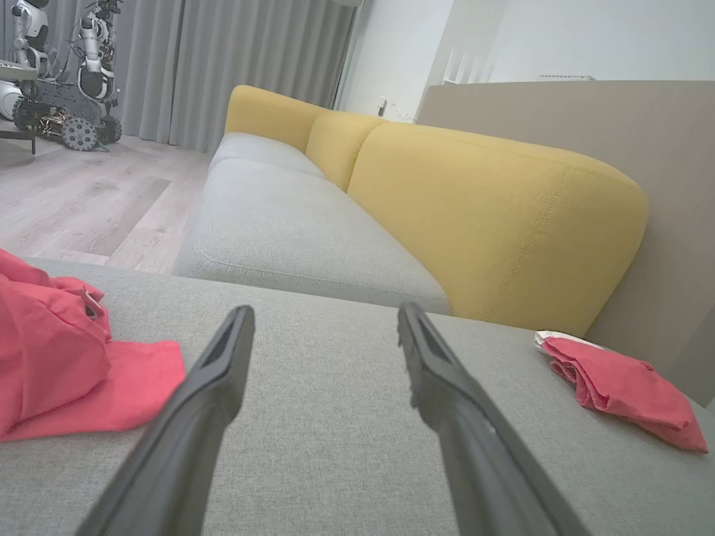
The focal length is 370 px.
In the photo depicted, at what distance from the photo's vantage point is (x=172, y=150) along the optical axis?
3017mm

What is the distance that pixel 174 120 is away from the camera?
3.191 meters

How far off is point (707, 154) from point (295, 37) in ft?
10.899

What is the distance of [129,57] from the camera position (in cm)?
291.0

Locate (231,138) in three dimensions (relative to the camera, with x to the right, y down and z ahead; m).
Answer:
(-0.775, -0.799, 2.209)

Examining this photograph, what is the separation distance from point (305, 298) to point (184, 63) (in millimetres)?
3435

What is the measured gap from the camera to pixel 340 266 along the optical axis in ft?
2.354

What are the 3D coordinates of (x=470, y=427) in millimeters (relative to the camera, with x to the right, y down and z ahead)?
(21, 30, 69)

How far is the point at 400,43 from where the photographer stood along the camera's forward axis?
224.6 cm

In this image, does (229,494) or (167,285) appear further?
(167,285)

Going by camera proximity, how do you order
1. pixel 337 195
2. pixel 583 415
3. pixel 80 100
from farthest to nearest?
pixel 80 100
pixel 337 195
pixel 583 415

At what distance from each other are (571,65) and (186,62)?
9.796ft

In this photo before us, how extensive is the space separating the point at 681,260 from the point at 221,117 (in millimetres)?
3455

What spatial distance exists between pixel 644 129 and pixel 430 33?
4.543ft

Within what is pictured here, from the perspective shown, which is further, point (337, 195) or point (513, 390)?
point (337, 195)

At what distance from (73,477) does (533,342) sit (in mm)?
595

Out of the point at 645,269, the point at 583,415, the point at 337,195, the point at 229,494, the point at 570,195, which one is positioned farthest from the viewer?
the point at 337,195

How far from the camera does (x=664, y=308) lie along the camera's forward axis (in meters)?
0.759

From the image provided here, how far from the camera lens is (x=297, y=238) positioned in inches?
29.40

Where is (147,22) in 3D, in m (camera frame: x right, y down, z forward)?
(-1.714, -2.022, 2.861)

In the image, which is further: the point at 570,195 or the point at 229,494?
the point at 570,195

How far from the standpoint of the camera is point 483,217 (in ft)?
2.713

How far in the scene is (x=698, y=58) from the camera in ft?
3.201
